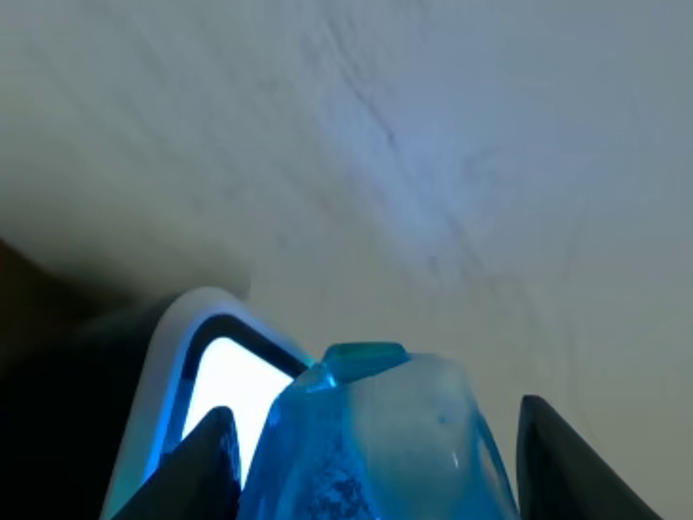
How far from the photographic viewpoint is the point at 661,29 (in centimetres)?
17.5

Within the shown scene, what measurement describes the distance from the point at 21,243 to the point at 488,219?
0.165 m

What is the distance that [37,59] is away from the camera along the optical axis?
0.167m

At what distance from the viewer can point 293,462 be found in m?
0.081

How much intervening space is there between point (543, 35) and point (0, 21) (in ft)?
0.484

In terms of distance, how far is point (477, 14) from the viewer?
0.546ft

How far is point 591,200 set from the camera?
22.4 cm

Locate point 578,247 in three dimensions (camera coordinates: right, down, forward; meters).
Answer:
(0.093, -0.005, 0.243)

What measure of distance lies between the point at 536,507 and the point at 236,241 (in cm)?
17.1

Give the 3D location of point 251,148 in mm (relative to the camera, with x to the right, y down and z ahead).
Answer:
(-30, -35, 195)

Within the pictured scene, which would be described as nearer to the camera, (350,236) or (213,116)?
(213,116)

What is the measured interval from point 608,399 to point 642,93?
20.7 centimetres

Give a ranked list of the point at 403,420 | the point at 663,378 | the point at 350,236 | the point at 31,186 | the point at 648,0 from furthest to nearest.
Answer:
the point at 663,378 > the point at 350,236 > the point at 31,186 > the point at 648,0 > the point at 403,420

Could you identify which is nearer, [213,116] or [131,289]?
[213,116]

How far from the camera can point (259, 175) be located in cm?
20.3

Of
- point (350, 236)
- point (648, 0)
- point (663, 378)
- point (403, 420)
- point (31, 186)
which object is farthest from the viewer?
point (663, 378)

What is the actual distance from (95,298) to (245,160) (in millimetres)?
88

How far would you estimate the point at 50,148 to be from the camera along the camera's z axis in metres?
0.188

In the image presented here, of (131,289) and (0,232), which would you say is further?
(131,289)

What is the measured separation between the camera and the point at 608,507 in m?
0.064

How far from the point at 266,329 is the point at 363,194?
6.2 cm

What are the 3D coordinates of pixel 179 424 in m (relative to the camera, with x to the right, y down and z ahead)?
(-0.037, 0.037, 0.141)

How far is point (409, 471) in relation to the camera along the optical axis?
77 millimetres
